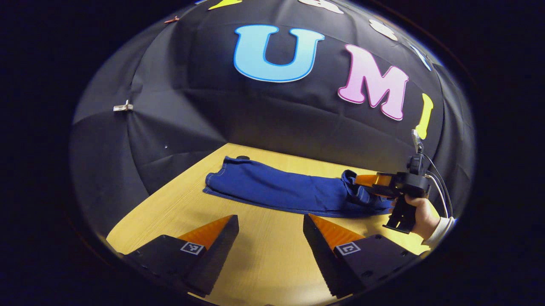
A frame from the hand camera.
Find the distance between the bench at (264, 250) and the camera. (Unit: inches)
I'd estimate 9.0 in.
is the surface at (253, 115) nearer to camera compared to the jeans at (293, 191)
Nope
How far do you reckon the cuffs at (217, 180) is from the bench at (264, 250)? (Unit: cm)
Best guess: 27.4 cm.
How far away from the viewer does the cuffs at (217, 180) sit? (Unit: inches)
15.8 in from the camera.
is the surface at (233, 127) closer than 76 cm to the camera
Yep
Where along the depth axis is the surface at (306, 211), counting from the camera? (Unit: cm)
35.0 cm, roughly.
